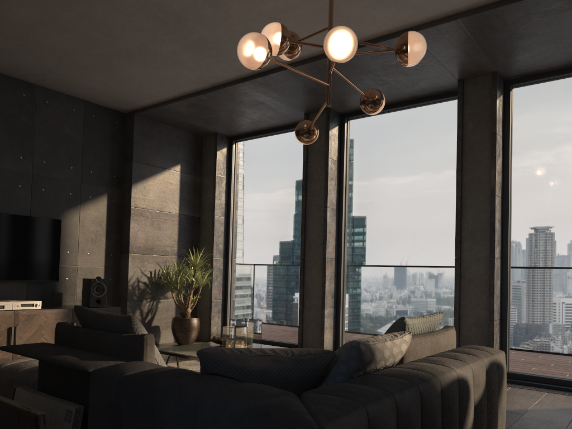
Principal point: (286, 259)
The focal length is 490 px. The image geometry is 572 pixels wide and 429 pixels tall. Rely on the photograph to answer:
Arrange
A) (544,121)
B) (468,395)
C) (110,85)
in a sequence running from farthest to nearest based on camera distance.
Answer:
(110,85), (544,121), (468,395)

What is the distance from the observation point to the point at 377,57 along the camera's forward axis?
4541 mm

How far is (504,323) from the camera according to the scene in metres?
4.87

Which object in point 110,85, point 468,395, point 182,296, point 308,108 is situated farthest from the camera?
point 182,296

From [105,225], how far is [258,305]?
2.26 m

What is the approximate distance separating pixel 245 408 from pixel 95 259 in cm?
522

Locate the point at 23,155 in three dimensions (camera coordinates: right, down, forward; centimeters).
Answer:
(-291, -116, 547)

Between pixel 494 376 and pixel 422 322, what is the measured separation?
1.48 feet

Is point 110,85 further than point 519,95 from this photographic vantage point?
Yes

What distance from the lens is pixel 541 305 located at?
4715 mm

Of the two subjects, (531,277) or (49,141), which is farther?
(49,141)

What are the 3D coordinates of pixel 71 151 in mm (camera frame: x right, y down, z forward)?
(-2567, -1302, 5911)

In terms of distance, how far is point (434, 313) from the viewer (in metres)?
2.89

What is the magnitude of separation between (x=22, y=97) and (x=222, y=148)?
8.66 feet

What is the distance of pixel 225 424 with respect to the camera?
4.90 feet

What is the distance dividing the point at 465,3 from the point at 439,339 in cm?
262

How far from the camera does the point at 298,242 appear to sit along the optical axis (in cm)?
651

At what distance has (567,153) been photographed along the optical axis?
15.2ft

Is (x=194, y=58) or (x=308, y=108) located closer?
(x=194, y=58)

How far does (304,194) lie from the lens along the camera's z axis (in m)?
6.11

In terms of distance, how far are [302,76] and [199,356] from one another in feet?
13.0

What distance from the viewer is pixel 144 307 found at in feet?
21.4

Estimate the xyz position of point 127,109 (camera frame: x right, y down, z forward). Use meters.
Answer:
(-2.05, -1.93, 6.36)
